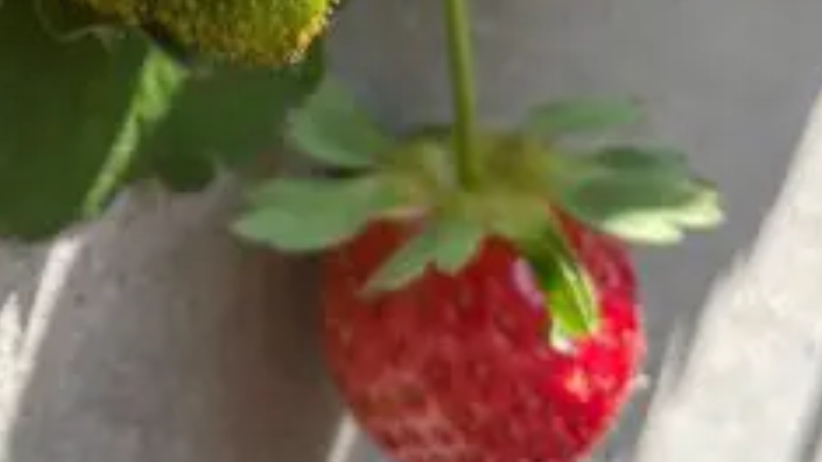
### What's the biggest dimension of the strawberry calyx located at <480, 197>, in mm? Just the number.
38

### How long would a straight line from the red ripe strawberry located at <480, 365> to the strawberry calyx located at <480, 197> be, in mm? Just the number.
14

